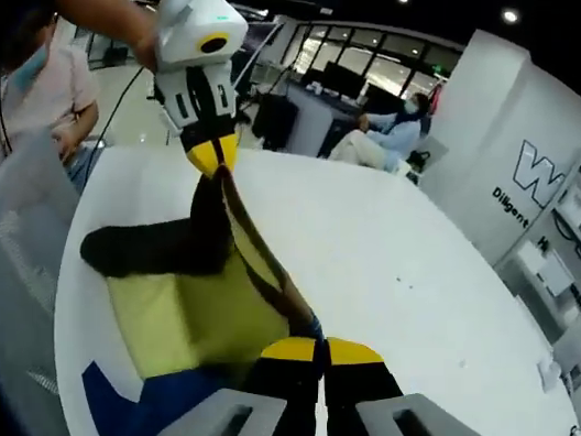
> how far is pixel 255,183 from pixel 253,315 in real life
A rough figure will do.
31 cm
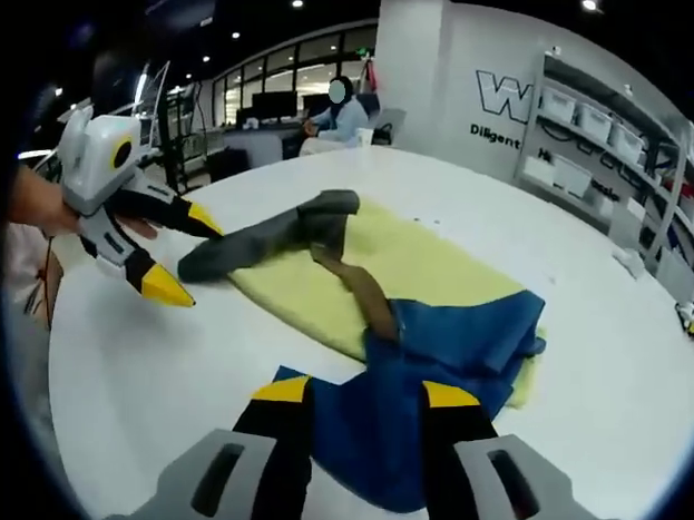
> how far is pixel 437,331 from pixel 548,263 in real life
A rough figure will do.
29 cm
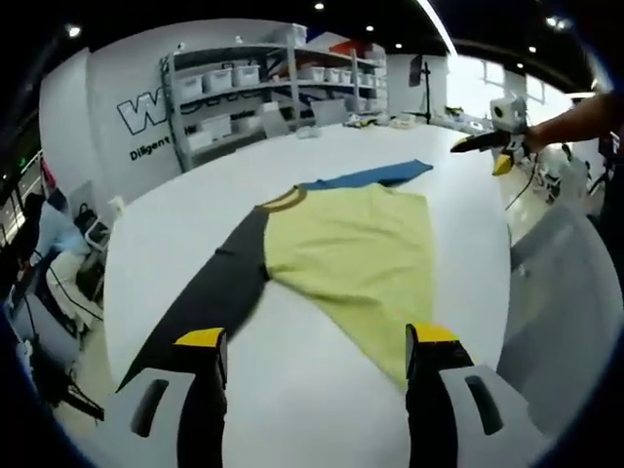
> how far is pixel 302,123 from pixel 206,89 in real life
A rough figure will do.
138 cm
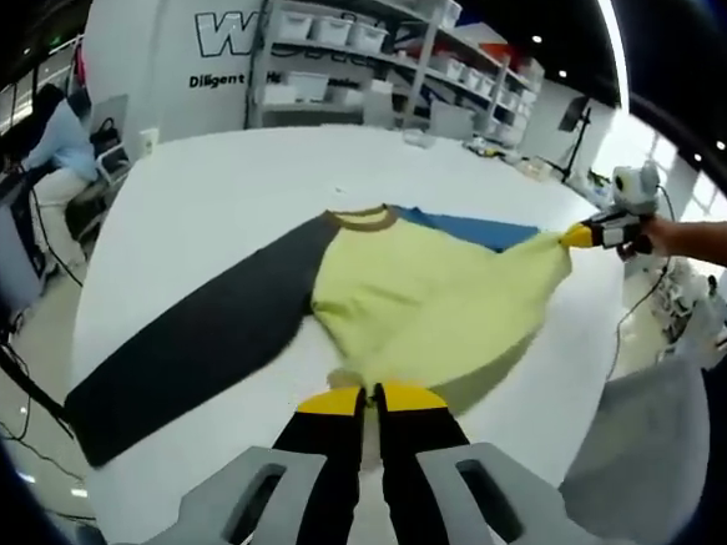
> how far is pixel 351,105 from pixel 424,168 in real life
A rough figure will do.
174 cm
